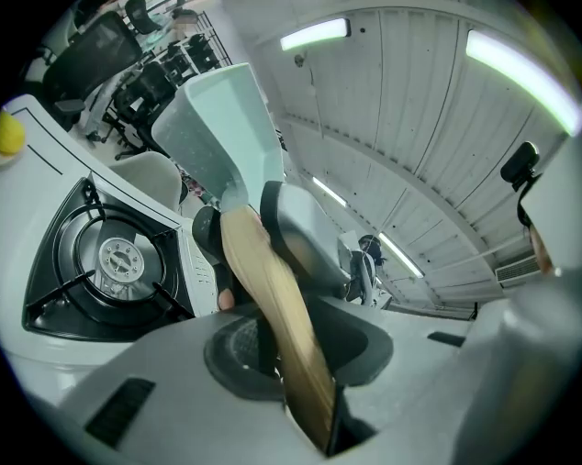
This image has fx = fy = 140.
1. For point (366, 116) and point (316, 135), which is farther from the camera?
Point (316, 135) is farther.
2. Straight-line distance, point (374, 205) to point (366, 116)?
About 1.79 m, straight-line.
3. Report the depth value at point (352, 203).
Its depth is about 3.38 m.
